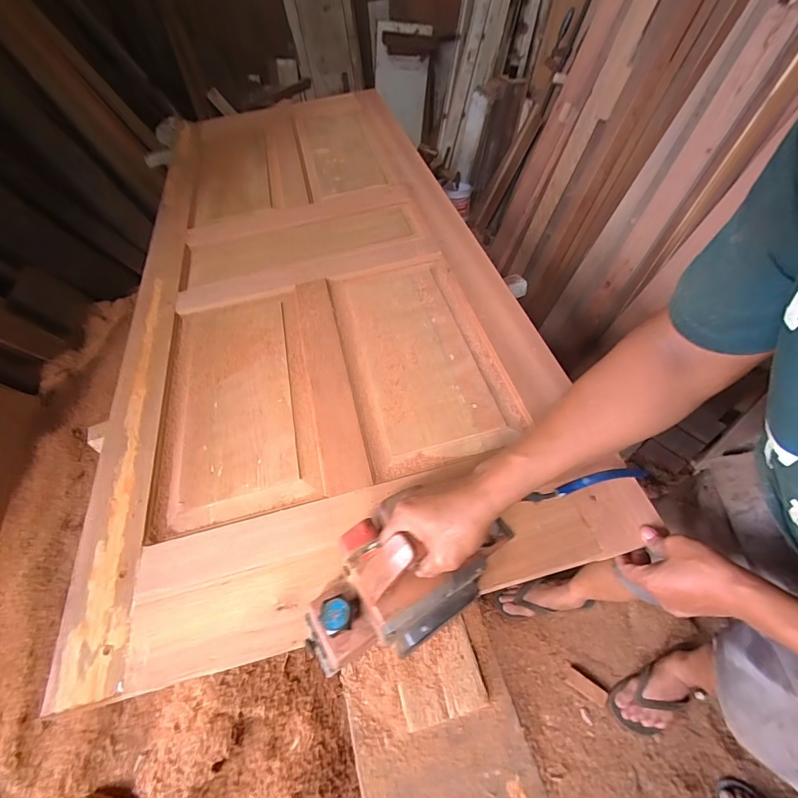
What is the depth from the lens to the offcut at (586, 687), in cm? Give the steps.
Edge pixels: (564, 668), (607, 701)
True size across the view ≈ 13.9 cm
Apparent size = √((607 − 564)² + (701 − 668)²) = 54 px
Focal length ≈ 390 px
Distance from the camera = focal length × true size ÷ apparent size = 390 × 13.9 ÷ 54 = 100.4 cm
